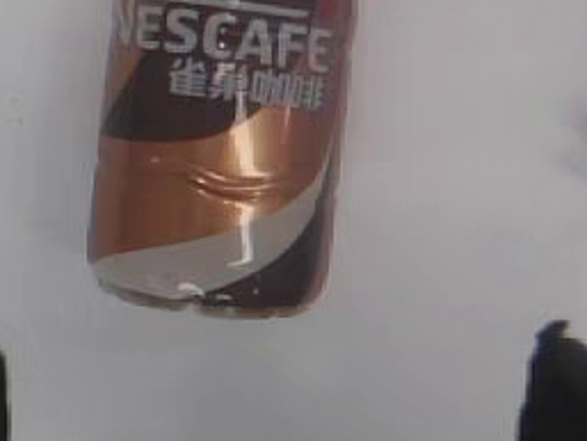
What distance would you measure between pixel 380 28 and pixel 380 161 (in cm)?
3.6

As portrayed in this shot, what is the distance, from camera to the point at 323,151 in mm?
250

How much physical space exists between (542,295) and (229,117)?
12.1 centimetres

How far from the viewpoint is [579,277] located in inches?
12.54

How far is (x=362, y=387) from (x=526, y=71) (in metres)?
0.097

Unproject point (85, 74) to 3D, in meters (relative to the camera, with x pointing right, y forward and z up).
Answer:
(-0.054, 0.289, 0.038)

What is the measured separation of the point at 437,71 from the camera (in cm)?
30.4

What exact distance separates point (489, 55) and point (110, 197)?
0.116 metres

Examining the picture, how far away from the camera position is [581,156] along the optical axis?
1.029 ft

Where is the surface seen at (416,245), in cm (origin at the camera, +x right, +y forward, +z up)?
(3.4, 31.0, -0.7)

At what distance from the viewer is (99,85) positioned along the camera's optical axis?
0.290 meters

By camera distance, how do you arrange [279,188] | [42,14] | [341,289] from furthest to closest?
[341,289] > [42,14] > [279,188]

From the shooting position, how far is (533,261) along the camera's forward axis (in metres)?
0.316

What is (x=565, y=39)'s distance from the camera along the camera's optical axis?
308mm

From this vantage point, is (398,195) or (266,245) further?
(398,195)

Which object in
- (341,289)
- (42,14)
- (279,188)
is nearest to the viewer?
(279,188)

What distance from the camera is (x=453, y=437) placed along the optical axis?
1.047ft

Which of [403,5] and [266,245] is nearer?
[266,245]

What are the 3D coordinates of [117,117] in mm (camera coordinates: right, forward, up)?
(-39, 249, 23)

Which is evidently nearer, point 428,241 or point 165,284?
point 165,284

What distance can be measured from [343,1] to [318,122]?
28 millimetres

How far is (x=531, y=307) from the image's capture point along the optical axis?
0.318 metres

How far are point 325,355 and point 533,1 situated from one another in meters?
0.112
